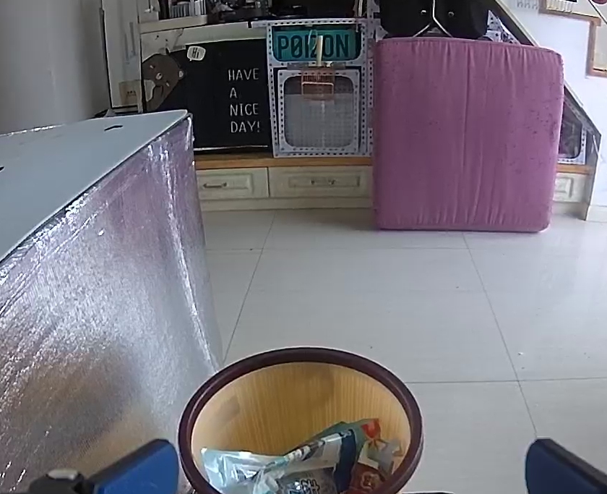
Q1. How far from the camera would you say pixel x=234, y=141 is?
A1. 7.8 ft

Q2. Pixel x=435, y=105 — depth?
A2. 6.4 ft

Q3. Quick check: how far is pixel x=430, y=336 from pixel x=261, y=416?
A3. 3.2 ft

